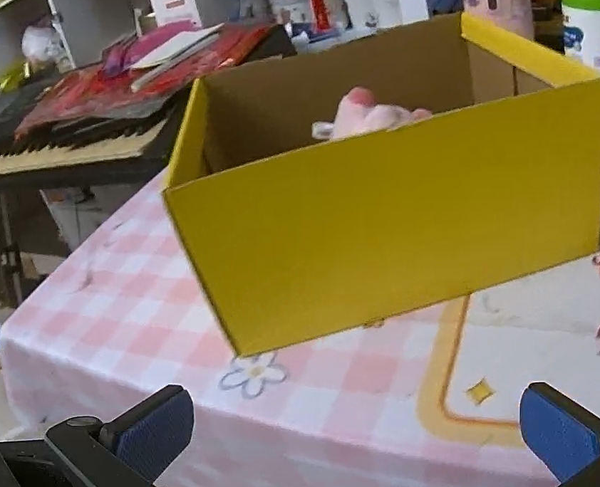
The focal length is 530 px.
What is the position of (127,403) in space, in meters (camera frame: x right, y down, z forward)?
(-0.118, 0.106, 0.334)

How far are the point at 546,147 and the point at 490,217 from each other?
4.9 cm

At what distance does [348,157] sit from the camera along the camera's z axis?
9.68 inches

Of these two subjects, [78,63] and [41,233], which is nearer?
[78,63]

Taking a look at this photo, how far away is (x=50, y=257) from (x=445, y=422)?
2.07 meters

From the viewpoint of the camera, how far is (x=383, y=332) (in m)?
0.30

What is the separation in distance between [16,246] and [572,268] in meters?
1.34

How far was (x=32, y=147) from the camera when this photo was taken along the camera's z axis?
809 millimetres

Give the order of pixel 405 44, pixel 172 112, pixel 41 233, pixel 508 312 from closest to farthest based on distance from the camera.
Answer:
pixel 508 312
pixel 405 44
pixel 172 112
pixel 41 233

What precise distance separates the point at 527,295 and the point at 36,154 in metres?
0.77

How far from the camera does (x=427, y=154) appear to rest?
249 millimetres

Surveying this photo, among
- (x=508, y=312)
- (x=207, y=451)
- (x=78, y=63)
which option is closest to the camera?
(x=508, y=312)

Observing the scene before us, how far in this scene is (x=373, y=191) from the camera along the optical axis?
0.26 metres

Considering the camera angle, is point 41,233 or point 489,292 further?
point 41,233

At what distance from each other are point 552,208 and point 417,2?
48.7 centimetres

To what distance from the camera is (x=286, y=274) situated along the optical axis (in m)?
0.28

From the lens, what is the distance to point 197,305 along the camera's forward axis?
363 mm

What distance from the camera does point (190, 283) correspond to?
0.39m

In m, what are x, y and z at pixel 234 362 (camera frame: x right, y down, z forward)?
(-0.040, 0.070, 0.309)

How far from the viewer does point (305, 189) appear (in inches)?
9.97

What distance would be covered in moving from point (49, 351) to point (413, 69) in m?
0.37

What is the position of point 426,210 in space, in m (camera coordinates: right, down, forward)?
(0.064, -0.017, 0.267)

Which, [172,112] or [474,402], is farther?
[172,112]
